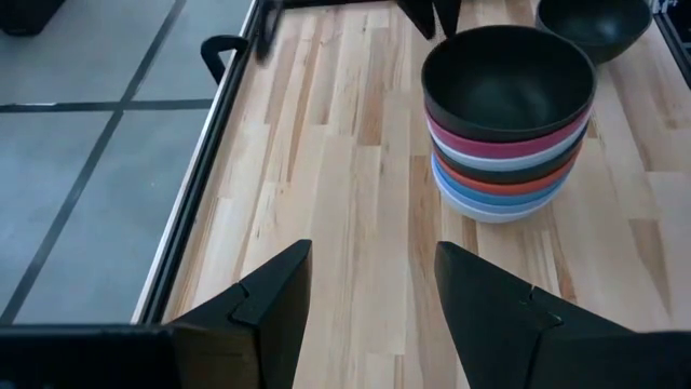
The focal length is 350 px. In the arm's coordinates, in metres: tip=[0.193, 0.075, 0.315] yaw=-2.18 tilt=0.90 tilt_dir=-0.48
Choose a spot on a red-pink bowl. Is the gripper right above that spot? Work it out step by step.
Red-pink bowl: at (478, 149)
Where the gripper would land: (407, 365)
Error right in the picture ~ 0.081 m
Error up in the picture ~ 0.154 m
Picture right, in the arm's axes = (cos(yaw), sin(yaw)) = (cos(-2.18), sin(-2.18)) = (-0.572, -0.820)
Picture up, in the arm's axes = (-sin(yaw), cos(yaw)) = (0.820, -0.572)
Move = error right * picture right + error up * picture up = 0.081 * (-0.572, -0.820) + 0.154 * (0.820, -0.572) = (0.080, -0.155) m
Target = tip + move = (0.193, 0.075) + (0.080, -0.155) = (0.273, -0.080) m
Distance to move = sqrt(0.080**2 + (-0.155)**2) = 0.174 m
Lined up (within 0.02 m)? 0.174 >= 0.02, so no
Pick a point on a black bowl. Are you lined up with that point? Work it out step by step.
Black bowl: at (510, 81)
Where the gripper would land: (407, 365)
Error right in the picture ~ 0.138 m
Error up in the picture ~ 0.261 m
Picture right, in the arm's axes = (cos(yaw), sin(yaw)) = (cos(-2.18), sin(-2.18)) = (-0.572, -0.820)
Picture up, in the arm's axes = (-sin(yaw), cos(yaw)) = (0.820, -0.572)
Move = error right * picture right + error up * picture up = 0.138 * (-0.572, -0.820) + 0.261 * (0.820, -0.572) = (0.135, -0.262) m
Target = tip + move = (0.193, 0.075) + (0.135, -0.262) = (0.328, -0.187) m
Distance to move = sqrt(0.135**2 + (-0.262)**2) = 0.295 m
Lined up (within 0.02 m)? 0.295 >= 0.02, so no
